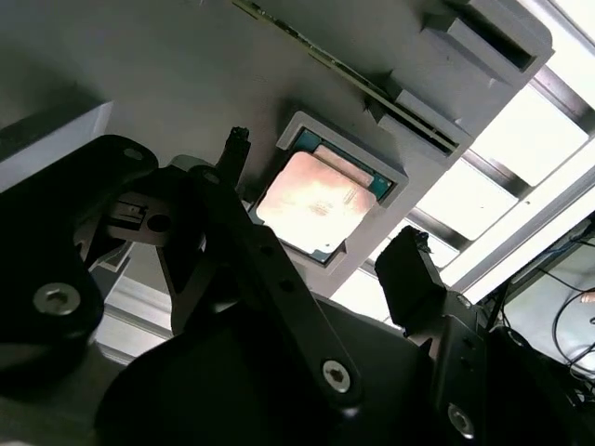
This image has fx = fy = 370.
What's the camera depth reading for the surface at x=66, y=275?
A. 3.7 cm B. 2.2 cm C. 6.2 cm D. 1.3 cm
C.

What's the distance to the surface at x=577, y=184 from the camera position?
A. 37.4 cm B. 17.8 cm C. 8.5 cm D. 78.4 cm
B.

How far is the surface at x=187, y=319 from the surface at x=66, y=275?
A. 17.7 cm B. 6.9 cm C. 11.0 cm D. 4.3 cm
D.

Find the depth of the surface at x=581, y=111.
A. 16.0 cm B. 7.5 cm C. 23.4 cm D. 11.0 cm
A.

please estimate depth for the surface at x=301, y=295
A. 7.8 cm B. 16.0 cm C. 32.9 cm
A.

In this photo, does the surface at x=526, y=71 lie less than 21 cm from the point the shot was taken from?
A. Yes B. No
A.

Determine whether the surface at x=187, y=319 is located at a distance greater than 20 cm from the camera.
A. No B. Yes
A.

